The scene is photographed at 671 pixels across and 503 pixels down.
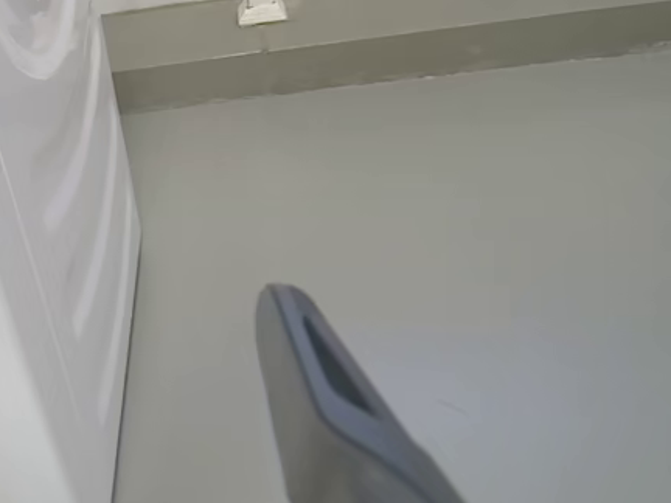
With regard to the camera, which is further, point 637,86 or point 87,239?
point 637,86

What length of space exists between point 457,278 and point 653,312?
0.153m

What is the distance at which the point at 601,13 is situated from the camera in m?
1.075

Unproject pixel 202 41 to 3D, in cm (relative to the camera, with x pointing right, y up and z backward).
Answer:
(-17.4, 29.1, -103.2)

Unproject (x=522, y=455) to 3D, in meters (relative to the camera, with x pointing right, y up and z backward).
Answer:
(0.126, -0.145, -0.630)

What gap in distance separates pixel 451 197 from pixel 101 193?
422mm

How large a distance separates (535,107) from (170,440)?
64.9 cm

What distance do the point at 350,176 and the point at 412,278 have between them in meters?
0.188

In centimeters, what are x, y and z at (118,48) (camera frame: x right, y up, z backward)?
(-29.1, 28.4, -101.4)

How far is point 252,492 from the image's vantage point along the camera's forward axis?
23.36 inches

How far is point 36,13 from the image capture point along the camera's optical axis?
43.5 centimetres

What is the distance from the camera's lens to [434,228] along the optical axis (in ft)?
2.800

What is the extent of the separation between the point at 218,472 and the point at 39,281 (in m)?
0.257

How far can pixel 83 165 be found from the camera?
0.541 meters

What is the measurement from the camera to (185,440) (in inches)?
24.78

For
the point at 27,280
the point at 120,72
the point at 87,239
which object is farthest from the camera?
the point at 120,72

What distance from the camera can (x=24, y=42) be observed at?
1.352ft

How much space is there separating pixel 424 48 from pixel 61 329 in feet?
2.421

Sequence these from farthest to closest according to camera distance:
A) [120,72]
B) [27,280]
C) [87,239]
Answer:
[120,72], [87,239], [27,280]

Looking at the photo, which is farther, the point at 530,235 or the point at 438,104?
the point at 438,104

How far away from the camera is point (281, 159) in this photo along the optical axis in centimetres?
96.6

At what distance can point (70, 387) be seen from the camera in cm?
46.9

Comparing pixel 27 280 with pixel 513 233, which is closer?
pixel 27 280
